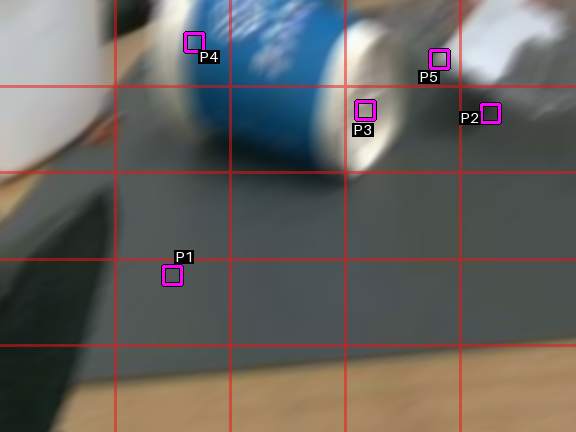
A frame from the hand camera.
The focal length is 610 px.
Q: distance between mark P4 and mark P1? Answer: 9.7 cm.
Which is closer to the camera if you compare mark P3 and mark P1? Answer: Mark P1.
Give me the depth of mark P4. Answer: 31.1 cm.
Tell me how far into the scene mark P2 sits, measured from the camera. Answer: 33.9 cm.
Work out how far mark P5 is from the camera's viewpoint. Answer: 30.4 cm.
